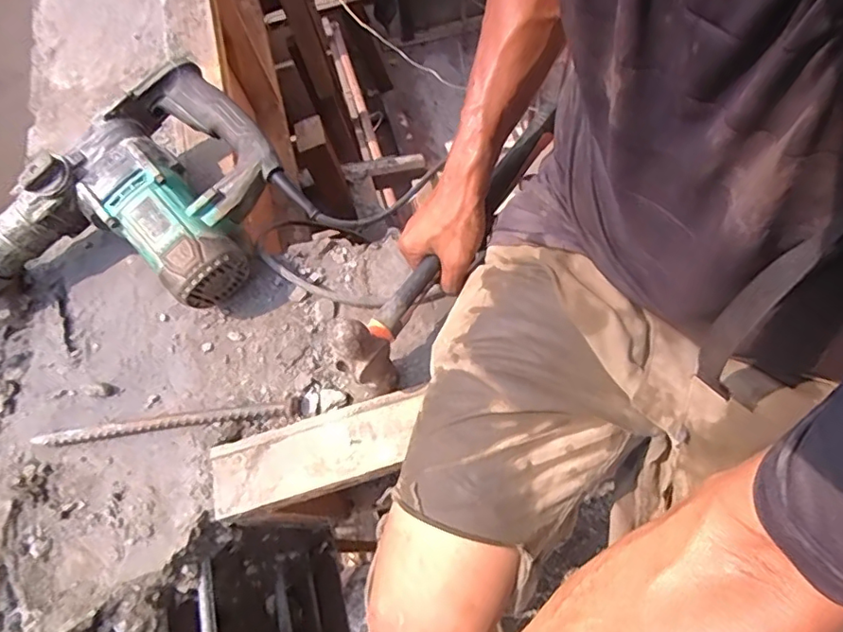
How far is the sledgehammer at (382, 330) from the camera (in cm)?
55.2
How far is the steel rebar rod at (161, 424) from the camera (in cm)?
56.5
